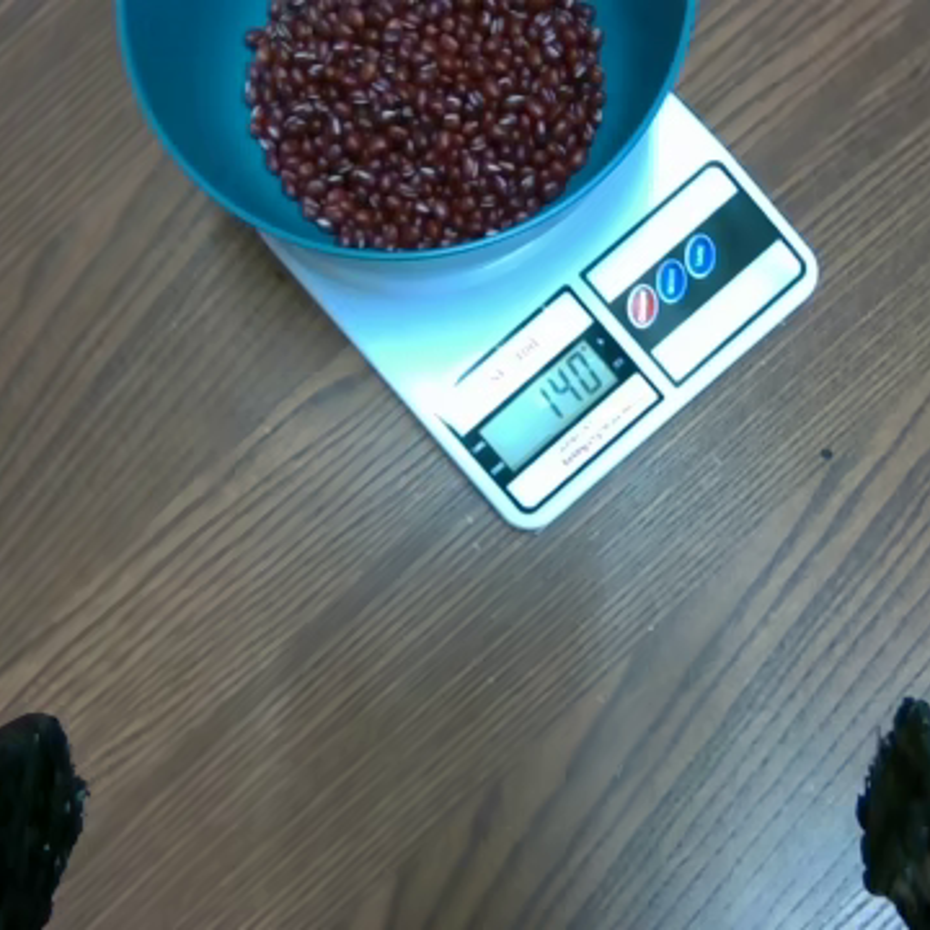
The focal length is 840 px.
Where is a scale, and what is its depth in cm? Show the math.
Position in the image: (548, 337)
Opposite edges: (395, 393), (705, 127)
Apparent size = √((705 - 395)² + (393 - 127)²) = 408 px
Physical size ≈ 15.3 cm
Distance from the camera = focal length · physical size / apparent size = 840 · 15.3 / 408 = 31.5 cm
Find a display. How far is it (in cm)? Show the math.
Position in the image: (572, 386)
Opposite edges: (494, 452), (603, 360)
Apparent size = √((603 - 494)² + (452 - 360)²) = 143 px
Physical size ≈ 5.3 cm
Distance from the camera = focal length · physical size / apparent size = 840 · 5.3 / 143 = 31.1 cm
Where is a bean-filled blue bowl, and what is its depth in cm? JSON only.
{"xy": [187, 52], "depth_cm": 26.8}
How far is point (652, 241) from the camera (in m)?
0.31
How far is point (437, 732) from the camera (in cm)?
32.2
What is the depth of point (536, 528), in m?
0.31
